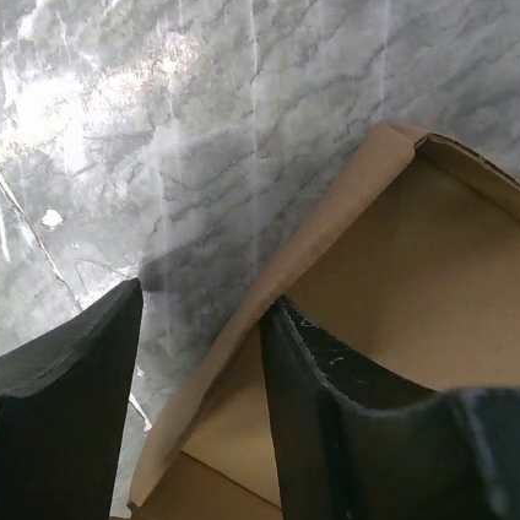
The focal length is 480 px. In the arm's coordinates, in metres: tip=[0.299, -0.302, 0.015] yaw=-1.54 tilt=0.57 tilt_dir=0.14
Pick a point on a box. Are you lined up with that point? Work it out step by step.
Box: at (429, 261)
Spot straight below the gripper: (202, 284)
Gap right in the image ≈ 0.068 m
Gap up in the image ≈ 0.012 m
Image right, in the arm's axes = (cos(yaw), sin(yaw)) = (cos(-1.54), sin(-1.54)) = (0.031, -1.000)
Image up, in the arm's axes = (-sin(yaw), cos(yaw)) = (1.000, 0.031)
Move = gap right · image right + gap up · image up = 0.068 · (0.031, -1.000) + 0.012 · (1.000, 0.031) = (0.014, -0.068) m
Goal = tip + move = (0.299, -0.302) + (0.014, -0.068) = (0.313, -0.370) m
Length of the move = √(0.014² + (-0.068)²) = 0.069 m
Lined up (within 0.02 m)? 0.069 ≥ 0.02, so no
